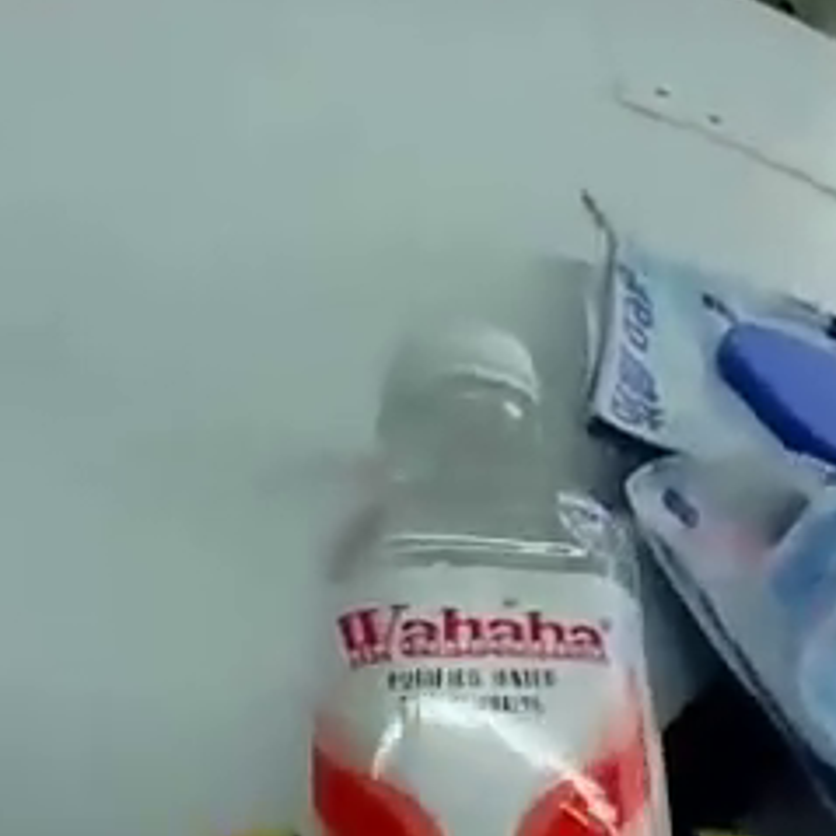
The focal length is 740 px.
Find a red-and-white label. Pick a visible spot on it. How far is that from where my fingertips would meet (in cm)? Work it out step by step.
Where the fingertips would meet: at (484, 805), depth ≈ 12.4 cm
Red-and-white label: at (487, 764), depth ≈ 9.0 cm
Forward = object depth − fingertip depth = 9.0 − 12.4 = -3.4 cm
Right of the fingertips ≈ 0.1 cm
Down from the fingertips ≈ -1.9 cm
Distance = √(forward² + right² + down²) = √((-3.4)² + 0.1² + (-1.9)²) = 3.9 cm
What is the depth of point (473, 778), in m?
0.089
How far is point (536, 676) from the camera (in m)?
0.098
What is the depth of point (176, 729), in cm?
12.9
